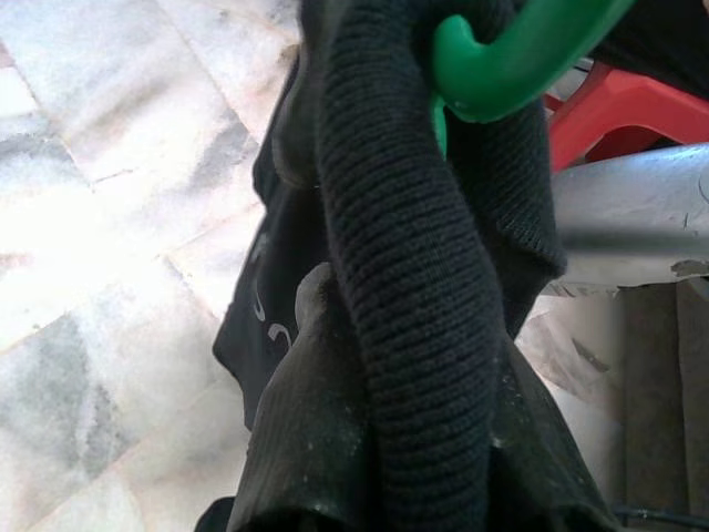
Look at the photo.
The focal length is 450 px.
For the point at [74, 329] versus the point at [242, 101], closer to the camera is the point at [74, 329].
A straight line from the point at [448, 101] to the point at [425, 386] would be 0.04 metres long.
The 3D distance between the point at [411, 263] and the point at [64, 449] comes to 0.79 metres.
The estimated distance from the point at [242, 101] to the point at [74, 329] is 0.55 metres.
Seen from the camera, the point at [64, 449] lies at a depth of 0.66 metres.
